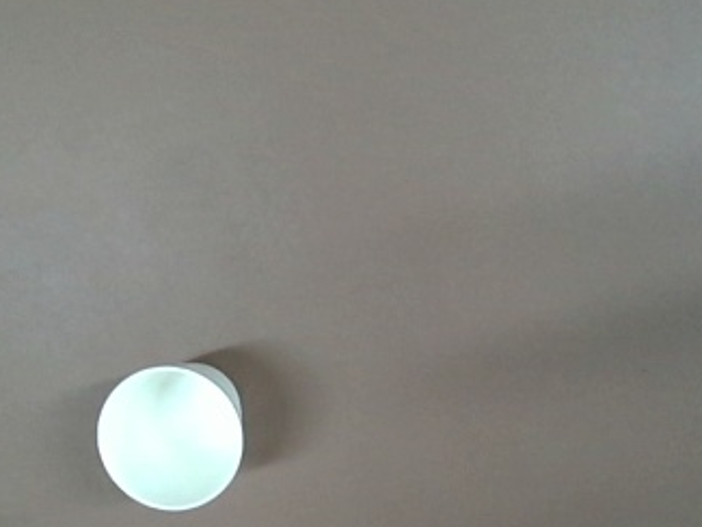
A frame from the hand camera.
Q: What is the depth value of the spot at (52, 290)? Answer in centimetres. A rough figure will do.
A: about 51 centimeters
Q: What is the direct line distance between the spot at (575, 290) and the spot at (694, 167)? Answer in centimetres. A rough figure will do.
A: about 10 centimeters
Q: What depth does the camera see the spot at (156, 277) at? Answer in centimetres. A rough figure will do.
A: about 51 centimeters
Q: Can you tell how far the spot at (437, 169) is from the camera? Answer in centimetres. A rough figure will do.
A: about 51 centimeters
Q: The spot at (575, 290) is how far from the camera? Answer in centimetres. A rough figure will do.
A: about 51 centimeters
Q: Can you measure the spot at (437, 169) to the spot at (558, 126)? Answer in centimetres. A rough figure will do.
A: about 8 centimeters
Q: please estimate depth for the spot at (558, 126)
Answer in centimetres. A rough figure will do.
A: about 51 centimeters
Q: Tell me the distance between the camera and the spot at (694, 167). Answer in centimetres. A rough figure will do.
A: about 51 centimeters
